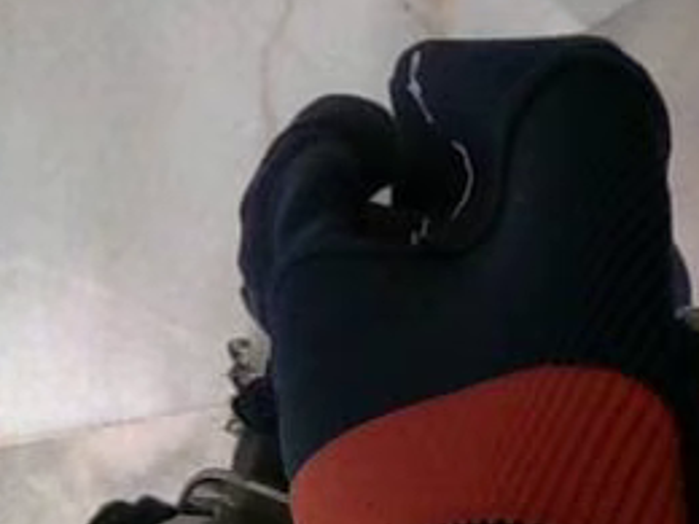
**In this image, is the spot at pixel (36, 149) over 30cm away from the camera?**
yes

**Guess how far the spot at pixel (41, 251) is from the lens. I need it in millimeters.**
The z-distance from the camera to the spot at pixel (41, 251) is 650mm.

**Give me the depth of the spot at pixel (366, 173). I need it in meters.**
In camera coordinates, the spot at pixel (366, 173) has a depth of 0.098m.

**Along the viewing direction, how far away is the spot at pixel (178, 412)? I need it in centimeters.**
From the viewpoint of this photo, the spot at pixel (178, 412) is 65.5cm away.

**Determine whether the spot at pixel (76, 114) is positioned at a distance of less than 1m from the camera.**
yes

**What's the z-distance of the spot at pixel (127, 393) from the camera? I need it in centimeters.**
Measured from the camera, the spot at pixel (127, 393) is 65.5cm away.

